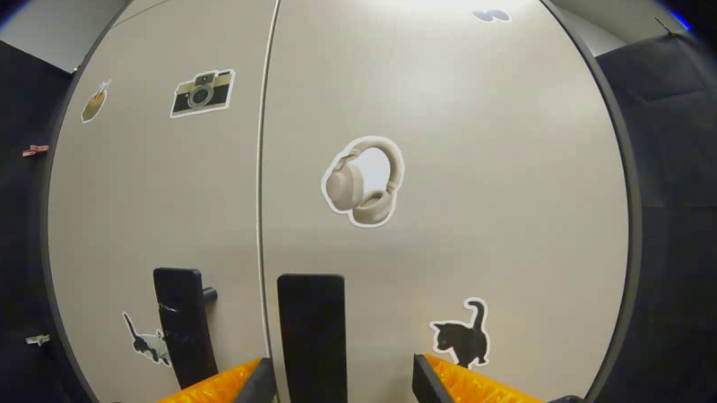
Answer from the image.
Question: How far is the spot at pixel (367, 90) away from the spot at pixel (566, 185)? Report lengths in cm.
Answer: approximately 14 cm

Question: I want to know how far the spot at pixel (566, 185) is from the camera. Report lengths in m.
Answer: approximately 0.15 m

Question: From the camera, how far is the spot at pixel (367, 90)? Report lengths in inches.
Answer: approximately 6 in

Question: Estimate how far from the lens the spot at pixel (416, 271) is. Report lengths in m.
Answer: approximately 0.15 m

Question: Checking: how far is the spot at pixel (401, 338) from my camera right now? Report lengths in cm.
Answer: approximately 15 cm

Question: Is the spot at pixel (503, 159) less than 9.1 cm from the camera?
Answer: no

